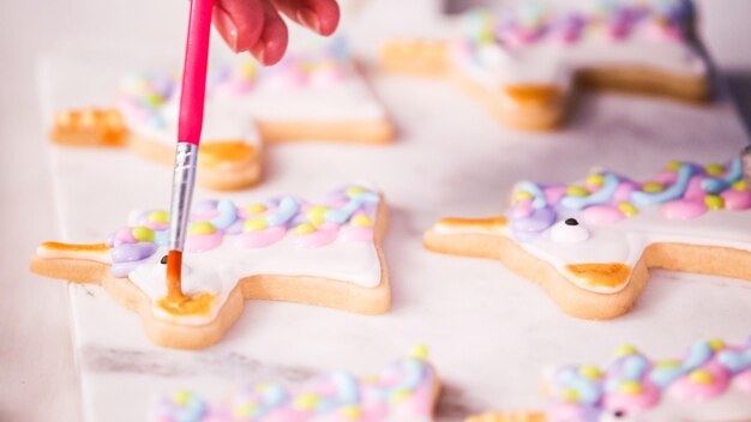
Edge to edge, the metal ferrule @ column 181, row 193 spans 6 mm.
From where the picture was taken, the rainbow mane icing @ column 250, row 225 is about 535 mm away.
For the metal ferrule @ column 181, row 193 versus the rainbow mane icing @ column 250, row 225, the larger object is the rainbow mane icing.
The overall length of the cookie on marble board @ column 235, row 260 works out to 100 mm.
